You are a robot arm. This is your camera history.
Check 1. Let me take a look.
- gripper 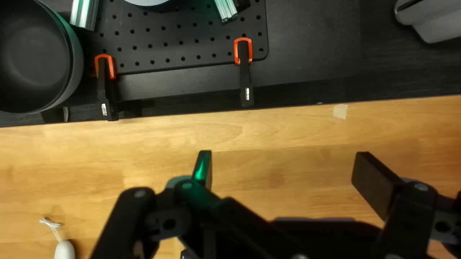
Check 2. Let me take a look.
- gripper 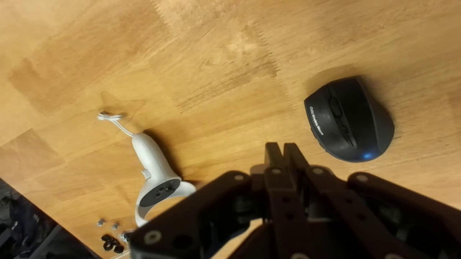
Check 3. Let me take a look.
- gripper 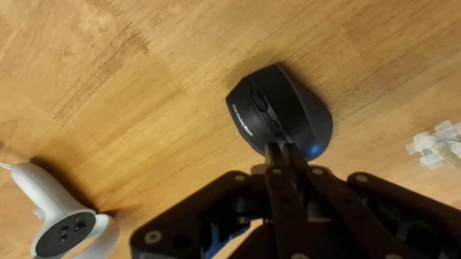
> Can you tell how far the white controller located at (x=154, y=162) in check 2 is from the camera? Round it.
36 cm
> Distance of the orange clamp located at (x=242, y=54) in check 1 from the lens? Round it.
43 cm
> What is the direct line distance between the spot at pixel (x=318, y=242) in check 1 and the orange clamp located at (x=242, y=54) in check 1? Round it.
38 cm
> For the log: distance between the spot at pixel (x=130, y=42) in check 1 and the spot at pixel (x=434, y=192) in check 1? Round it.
45 cm
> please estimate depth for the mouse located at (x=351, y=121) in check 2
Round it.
24 cm
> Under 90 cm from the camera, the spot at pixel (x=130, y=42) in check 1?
yes
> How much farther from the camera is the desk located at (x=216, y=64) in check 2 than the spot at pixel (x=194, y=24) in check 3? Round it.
7 cm
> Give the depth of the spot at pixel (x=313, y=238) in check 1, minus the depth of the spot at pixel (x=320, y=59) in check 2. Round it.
-17 cm
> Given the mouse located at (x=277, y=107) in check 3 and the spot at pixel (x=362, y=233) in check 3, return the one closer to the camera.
the spot at pixel (x=362, y=233) in check 3
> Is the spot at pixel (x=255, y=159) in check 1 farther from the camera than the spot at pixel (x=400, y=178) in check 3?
yes
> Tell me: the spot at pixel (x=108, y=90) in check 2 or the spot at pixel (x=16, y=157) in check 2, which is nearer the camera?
the spot at pixel (x=108, y=90) in check 2
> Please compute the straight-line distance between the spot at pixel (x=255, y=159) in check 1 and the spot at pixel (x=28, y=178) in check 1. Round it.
43 cm
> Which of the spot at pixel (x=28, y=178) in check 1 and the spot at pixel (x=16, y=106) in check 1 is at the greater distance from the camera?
the spot at pixel (x=28, y=178) in check 1
